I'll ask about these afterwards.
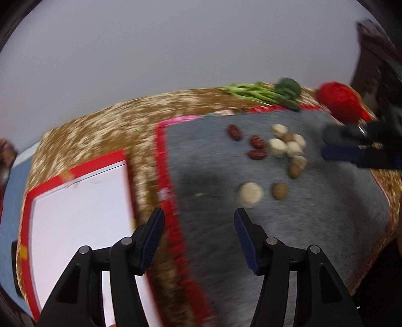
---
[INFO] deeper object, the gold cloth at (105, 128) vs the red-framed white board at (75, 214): gold cloth
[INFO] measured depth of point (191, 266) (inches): 5
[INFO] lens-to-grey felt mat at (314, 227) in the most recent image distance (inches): 6
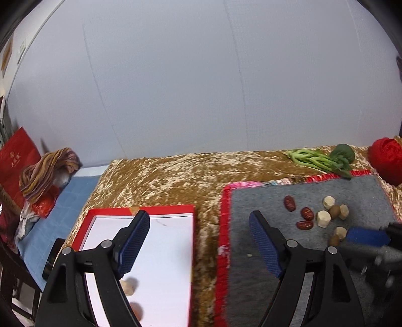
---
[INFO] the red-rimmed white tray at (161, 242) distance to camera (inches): 9
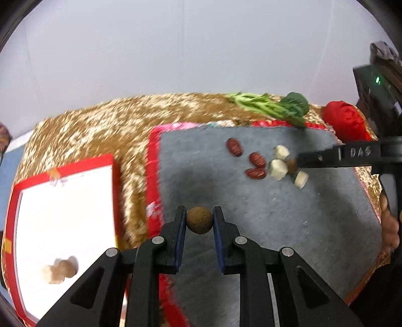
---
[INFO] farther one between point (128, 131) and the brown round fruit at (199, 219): point (128, 131)
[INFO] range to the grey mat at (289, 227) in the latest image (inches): 7
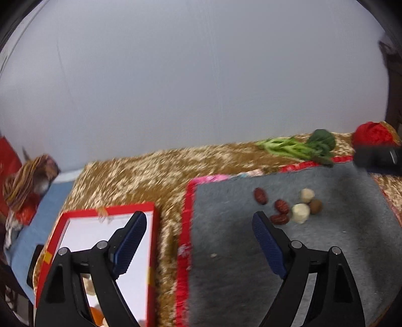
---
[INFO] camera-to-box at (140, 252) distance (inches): 8
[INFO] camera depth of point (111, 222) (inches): 10
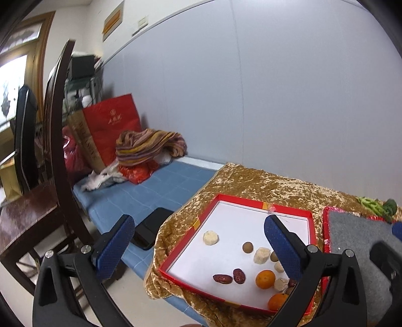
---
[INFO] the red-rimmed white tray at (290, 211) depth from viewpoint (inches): 13
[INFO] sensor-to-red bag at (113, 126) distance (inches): 24
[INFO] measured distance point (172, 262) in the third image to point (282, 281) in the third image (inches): 2
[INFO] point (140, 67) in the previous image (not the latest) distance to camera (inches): 11
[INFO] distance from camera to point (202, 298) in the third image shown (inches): 4
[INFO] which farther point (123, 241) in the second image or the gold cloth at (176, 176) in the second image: gold cloth at (176, 176) in the second image
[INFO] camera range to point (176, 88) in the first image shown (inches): 14
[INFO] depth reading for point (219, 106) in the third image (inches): 12
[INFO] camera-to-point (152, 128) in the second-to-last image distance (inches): 15
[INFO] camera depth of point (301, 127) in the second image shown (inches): 13
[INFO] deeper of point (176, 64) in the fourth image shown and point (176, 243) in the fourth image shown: point (176, 64) in the fourth image shown
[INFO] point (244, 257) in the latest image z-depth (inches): 10
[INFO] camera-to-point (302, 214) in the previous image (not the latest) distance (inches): 7
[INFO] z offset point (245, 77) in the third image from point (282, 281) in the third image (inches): 11
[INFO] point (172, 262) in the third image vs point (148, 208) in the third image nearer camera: point (172, 262) in the third image
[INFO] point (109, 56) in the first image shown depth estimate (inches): 9
